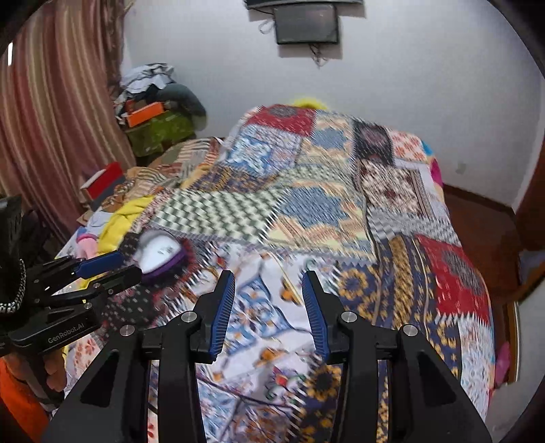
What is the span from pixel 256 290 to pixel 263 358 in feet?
0.308

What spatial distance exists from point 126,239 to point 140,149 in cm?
147.9

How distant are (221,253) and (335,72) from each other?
1352 millimetres

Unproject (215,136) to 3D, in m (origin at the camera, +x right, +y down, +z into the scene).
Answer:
(-0.441, -0.791, 1.720)

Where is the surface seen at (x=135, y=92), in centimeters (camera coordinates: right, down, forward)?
(-98.8, -100.6, 112.9)

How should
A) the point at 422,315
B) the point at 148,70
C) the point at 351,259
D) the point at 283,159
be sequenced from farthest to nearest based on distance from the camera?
the point at 148,70
the point at 283,159
the point at 351,259
the point at 422,315

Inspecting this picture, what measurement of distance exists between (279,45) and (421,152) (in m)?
1.129

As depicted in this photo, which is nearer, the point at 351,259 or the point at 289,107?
the point at 351,259

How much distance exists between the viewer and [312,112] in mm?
713

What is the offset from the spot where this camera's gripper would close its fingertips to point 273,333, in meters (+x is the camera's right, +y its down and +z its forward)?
(0.008, 0.098, 0.107)

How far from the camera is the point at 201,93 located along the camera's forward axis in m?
1.436

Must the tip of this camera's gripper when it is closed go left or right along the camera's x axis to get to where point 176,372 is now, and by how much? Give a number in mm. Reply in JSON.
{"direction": "left", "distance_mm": 28}

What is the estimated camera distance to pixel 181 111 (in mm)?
1456

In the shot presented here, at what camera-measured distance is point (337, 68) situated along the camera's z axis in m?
1.009

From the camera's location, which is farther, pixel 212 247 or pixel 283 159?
pixel 283 159

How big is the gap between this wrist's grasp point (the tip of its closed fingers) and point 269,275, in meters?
0.150

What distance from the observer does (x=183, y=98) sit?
1322 millimetres

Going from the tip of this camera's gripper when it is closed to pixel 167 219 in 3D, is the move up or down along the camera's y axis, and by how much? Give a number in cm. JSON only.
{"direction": "up", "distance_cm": 4.8}

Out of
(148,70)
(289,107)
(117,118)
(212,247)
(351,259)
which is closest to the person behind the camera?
(351,259)

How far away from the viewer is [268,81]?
123.7 cm

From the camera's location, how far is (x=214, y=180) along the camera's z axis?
1.851 ft

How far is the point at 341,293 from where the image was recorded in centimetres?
24.9

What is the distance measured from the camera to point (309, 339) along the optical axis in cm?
22.6

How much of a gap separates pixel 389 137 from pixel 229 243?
66.2cm

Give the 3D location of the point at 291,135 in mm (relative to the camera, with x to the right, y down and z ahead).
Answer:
(87, -302, 659)

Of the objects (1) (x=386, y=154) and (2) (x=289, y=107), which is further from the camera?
(2) (x=289, y=107)

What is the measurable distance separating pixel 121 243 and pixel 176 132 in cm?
139.4
